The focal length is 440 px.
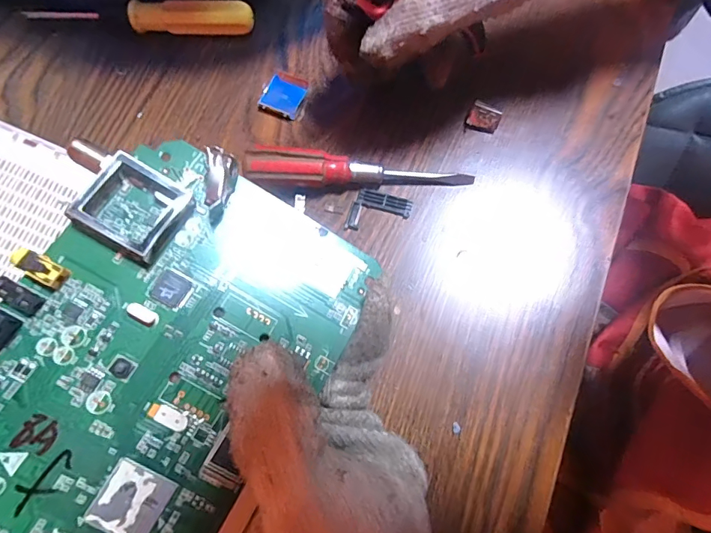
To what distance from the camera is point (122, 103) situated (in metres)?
0.310

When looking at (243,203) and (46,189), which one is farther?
(46,189)

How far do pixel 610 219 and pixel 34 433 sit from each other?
0.299 metres

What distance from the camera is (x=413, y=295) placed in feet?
0.862

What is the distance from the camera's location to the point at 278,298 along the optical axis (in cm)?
16.8

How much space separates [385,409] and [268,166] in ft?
0.517

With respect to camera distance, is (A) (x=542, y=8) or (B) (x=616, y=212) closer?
(B) (x=616, y=212)

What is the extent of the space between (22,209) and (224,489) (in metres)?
0.208

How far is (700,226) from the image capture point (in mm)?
401

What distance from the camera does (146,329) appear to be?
6.09 inches

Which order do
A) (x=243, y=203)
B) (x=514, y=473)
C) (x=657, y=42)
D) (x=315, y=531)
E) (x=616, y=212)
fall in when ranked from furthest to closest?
(x=657, y=42), (x=616, y=212), (x=514, y=473), (x=243, y=203), (x=315, y=531)

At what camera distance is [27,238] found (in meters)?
0.253

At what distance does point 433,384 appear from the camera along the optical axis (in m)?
0.251

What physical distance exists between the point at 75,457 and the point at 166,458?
26mm

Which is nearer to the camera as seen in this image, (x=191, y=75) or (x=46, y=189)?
(x=46, y=189)

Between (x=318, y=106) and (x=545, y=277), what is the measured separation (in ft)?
0.611

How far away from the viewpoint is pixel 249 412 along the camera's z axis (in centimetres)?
14.0

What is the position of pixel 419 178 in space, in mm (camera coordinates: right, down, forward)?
(42, -56, 276)

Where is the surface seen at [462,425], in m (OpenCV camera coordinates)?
(0.061, 0.091, 0.245)

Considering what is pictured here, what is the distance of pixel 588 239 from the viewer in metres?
0.264

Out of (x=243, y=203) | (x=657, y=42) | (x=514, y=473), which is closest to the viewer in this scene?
(x=243, y=203)

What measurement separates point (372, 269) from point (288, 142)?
150mm

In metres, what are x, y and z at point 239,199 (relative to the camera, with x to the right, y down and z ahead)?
(-0.045, -0.026, 0.173)
